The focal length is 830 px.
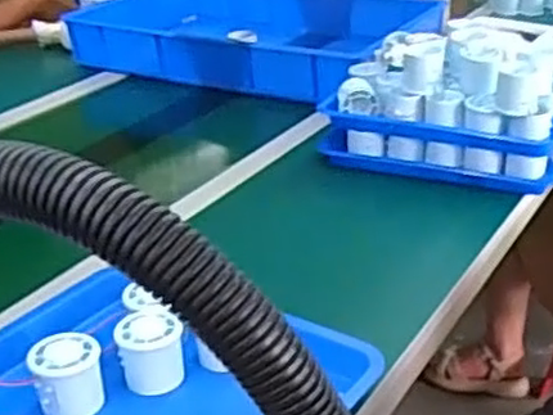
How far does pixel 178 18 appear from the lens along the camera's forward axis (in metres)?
1.741

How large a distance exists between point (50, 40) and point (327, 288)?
84.9 centimetres

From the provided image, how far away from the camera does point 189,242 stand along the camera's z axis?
0.293 m

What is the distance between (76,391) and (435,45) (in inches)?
26.11

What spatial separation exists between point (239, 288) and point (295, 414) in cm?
5.1

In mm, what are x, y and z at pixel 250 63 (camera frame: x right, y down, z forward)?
(-40, -234, 1406)

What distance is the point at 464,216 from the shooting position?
120.0 cm

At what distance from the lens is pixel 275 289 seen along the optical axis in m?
1.191

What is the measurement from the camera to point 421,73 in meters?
1.093

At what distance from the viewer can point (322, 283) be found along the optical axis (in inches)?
47.71

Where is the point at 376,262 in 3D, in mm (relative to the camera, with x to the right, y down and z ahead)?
(148, 82, 1220)

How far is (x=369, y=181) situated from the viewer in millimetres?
1195

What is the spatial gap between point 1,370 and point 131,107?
35.82 inches

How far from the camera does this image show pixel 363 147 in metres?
1.152

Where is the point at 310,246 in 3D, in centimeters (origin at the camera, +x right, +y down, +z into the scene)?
(5.0, 5.6, 120.1)

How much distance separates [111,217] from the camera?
29.3 cm
